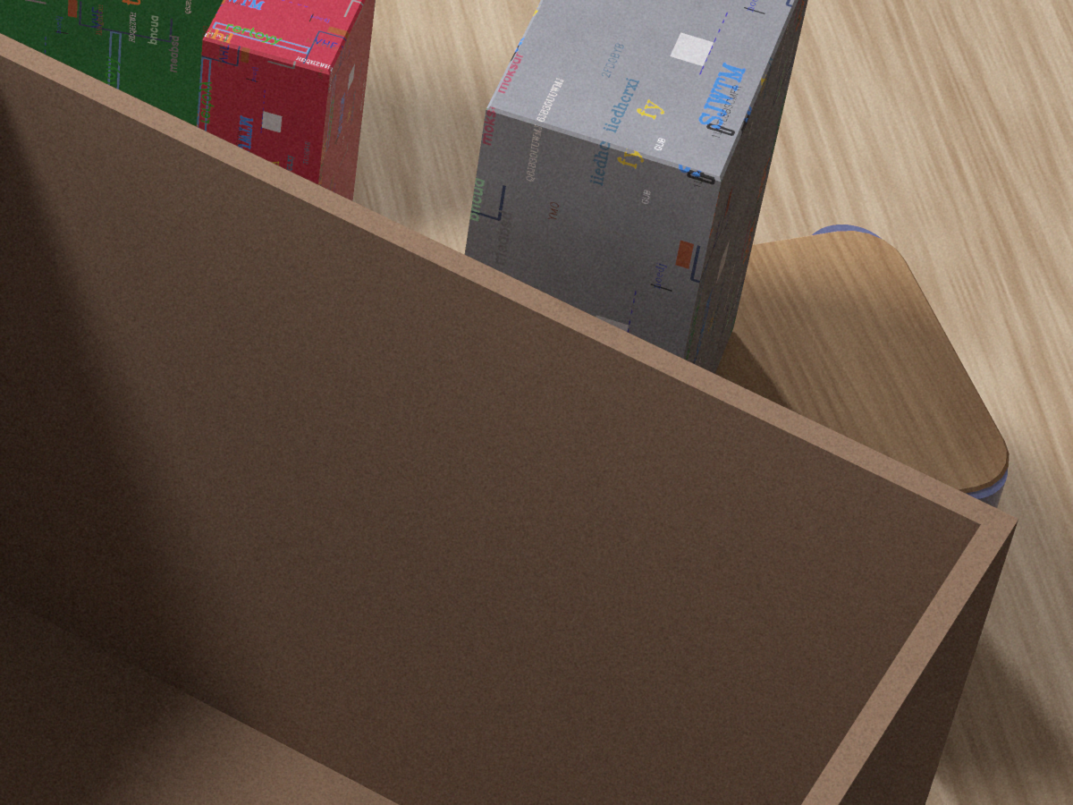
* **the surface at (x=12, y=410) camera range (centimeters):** 104
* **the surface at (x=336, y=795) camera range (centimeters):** 107
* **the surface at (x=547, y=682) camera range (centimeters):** 100
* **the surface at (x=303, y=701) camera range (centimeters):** 106
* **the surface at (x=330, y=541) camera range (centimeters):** 101
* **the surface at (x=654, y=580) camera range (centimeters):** 95
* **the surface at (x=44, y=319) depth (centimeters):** 101
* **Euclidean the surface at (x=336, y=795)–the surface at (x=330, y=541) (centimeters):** 10
